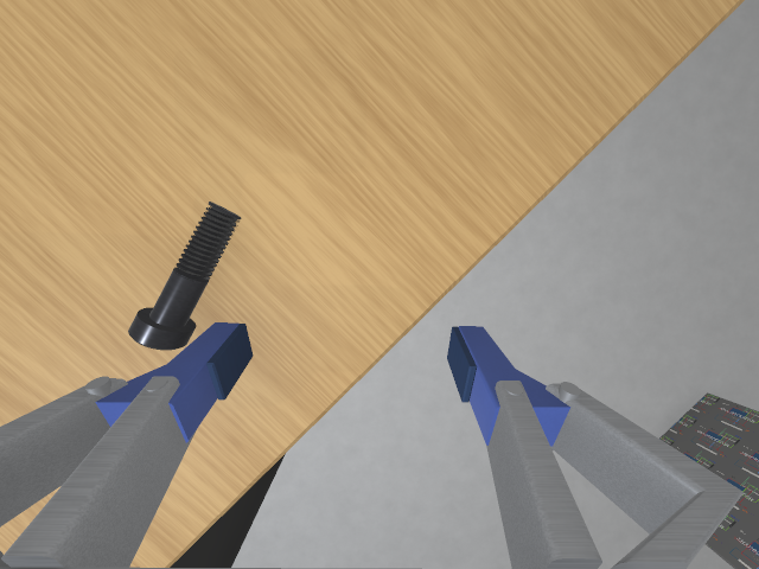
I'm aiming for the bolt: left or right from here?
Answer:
Left
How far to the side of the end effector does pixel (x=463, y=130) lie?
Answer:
Right 4.6 centimeters
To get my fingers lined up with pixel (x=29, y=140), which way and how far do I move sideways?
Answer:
Left 12.6 centimeters
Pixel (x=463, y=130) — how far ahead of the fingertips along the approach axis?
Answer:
4.0 centimeters
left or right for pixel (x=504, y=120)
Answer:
Right
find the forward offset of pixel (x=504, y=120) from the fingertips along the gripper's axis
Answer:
4.2 centimeters
